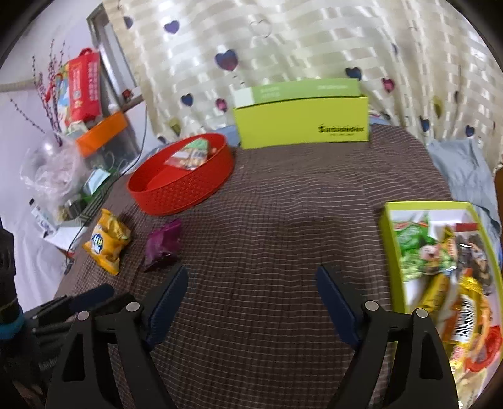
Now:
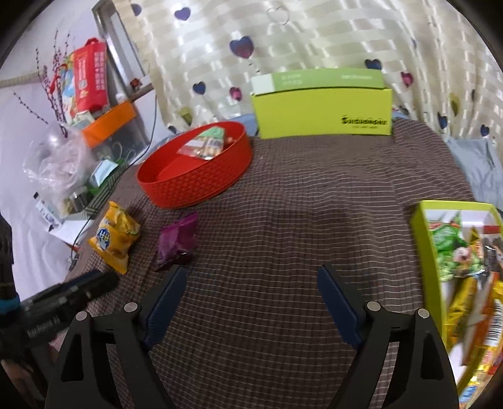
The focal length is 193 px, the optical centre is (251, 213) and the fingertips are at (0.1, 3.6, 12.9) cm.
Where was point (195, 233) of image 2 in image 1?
[179, 237]
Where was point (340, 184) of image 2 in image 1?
[311, 190]
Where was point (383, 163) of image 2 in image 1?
[355, 168]
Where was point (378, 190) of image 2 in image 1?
[348, 194]
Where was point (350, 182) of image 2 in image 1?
[320, 188]
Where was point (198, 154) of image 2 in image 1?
[184, 165]
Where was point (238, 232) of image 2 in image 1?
[216, 236]
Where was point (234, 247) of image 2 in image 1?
[212, 249]
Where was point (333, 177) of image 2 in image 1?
[305, 184]
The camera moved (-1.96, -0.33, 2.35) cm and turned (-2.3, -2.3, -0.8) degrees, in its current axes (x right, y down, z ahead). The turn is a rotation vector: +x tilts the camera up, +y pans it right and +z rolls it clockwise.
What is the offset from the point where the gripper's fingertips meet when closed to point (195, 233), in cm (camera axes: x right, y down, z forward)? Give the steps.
Same point in image 1: (179, 237)
Lens distortion: small
Corrected for the turn = (179, 237) rotated by (2.3, 2.3, 0.8) degrees = (188, 228)
Shift in x = 188 - 195 = -7 px, too small to triangulate
Depth by eye: about 23.8 cm
Right of the camera: about -7.1 cm
Down from the camera: about 2.5 cm
Offset = (right, down, depth) - fingertips = (-7.1, 2.5, 23.8) - (0.1, 3.6, 12.9) = (-7.2, -1.1, 10.9) cm
Would closing now pinch that exact spot? no
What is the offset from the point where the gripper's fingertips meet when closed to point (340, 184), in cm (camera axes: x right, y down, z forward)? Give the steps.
Same point in image 1: (311, 190)
Lens distortion: too large to triangulate
Depth by eye: about 21.8 cm
Right of the camera: about 11.0 cm
Down from the camera: about -3.6 cm
Offset = (right, down, depth) - fingertips = (11.0, -3.6, 21.8) - (0.1, 3.6, 12.9) = (10.9, -7.2, 8.9) cm
Would closing now pinch that exact spot? no
